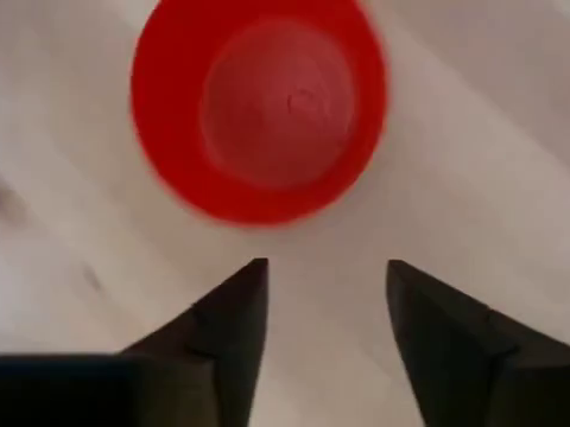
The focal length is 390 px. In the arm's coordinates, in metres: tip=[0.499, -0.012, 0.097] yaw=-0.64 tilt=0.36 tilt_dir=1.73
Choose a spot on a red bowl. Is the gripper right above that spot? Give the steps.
Red bowl: at (258, 81)
Going straight down, the gripper lands at: (366, 228)
Offset right in the image ≈ -0.060 m
Offset up in the image ≈ 0.080 m
Image right, in the arm's axes = (cos(yaw), sin(yaw)) = (cos(-0.64), sin(-0.64)) = (0.802, -0.597)
Image up, in the arm's axes = (-sin(yaw), cos(yaw)) = (0.597, 0.802)
Move = offset right × image right + offset up × image up = -0.060 × (0.802, -0.597) + 0.080 × (0.597, 0.802) = (0.000, 0.100) m
Target = tip + move = (0.499, -0.012) + (0.000, 0.100) = (0.499, 0.088) m
Length of the move = √(0.000² + 0.100²) = 0.100 m
Lined up (within 0.02 m)? 0.100 ≥ 0.02, so no
